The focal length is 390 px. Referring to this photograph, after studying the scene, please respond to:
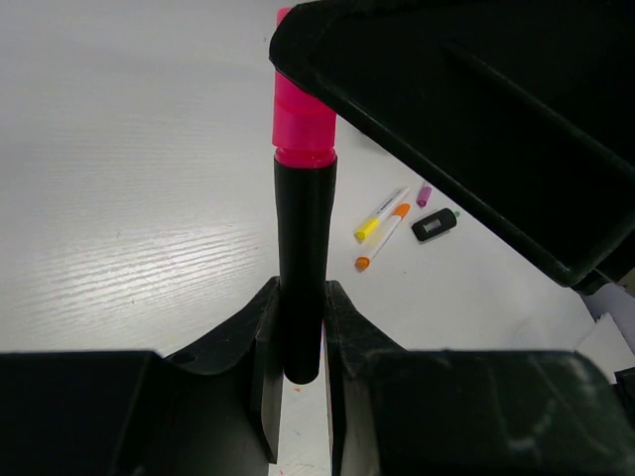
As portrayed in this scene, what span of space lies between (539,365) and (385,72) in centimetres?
6.3

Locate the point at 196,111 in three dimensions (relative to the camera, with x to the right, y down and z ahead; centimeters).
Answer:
(-11.0, -11.8, 34.5)

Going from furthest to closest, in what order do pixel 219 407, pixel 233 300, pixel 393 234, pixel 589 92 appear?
pixel 393 234
pixel 233 300
pixel 589 92
pixel 219 407

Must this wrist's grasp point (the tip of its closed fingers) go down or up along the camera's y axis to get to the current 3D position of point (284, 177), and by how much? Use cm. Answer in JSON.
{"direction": "up", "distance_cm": 3.3}

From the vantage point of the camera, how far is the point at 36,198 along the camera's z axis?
24.2 centimetres

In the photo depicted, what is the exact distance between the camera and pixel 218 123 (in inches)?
13.95

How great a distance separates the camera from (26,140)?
0.253 meters

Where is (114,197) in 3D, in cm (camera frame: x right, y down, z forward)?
(-14.4, -3.2, 27.0)

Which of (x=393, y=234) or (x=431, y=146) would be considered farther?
(x=393, y=234)

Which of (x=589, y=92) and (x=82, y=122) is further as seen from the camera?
(x=82, y=122)

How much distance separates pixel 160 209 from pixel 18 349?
12.3cm

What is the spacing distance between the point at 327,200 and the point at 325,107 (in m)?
0.024

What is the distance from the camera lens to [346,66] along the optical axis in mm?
79

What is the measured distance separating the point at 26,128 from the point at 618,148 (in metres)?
0.317

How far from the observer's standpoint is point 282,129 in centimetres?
9.3

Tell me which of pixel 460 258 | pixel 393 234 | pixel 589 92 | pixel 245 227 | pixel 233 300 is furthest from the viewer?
pixel 460 258

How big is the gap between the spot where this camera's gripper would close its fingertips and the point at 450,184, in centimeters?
8.2

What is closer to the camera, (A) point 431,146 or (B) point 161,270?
(A) point 431,146

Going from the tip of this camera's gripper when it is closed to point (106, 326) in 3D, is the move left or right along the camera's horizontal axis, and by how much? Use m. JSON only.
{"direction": "left", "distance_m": 0.125}

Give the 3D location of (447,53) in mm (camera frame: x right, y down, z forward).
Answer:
(25, -37, 76)

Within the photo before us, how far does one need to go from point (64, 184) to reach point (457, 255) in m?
0.420

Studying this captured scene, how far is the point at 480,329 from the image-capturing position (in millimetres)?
454

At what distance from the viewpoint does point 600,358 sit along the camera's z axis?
588 mm

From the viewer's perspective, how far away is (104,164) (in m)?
0.276

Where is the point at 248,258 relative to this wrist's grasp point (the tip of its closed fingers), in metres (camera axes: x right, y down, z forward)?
(-0.052, -0.004, 0.164)

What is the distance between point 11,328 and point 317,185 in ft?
0.687

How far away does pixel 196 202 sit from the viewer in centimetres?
30.7
